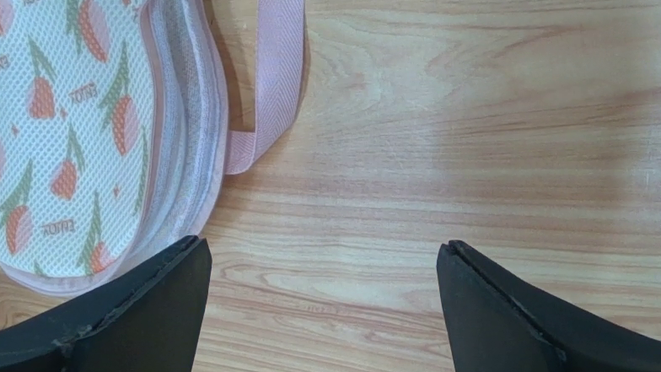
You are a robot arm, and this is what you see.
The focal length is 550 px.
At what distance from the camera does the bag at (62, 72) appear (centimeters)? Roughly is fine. 27 centimeters
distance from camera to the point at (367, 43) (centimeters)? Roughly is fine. 23 centimeters
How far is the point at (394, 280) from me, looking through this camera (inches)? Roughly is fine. 10 inches
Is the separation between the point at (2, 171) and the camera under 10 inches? no
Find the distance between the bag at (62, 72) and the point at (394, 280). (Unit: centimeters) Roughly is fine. 19 centimeters
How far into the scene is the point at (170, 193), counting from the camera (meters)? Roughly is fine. 0.26 meters
